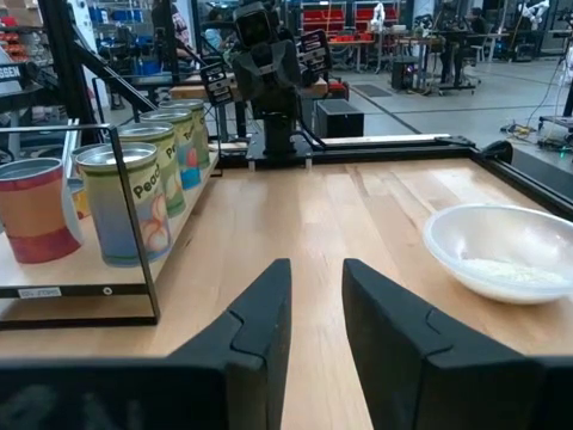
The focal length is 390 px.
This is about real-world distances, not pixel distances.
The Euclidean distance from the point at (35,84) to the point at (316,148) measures 62 centimetres.
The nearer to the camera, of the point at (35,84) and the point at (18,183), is the point at (18,183).
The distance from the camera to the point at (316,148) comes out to 77 centimetres.
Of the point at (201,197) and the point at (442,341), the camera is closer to the point at (442,341).
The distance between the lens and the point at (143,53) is 214 centimetres.
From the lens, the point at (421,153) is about 75 centimetres away.
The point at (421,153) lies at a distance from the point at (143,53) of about 190 centimetres.
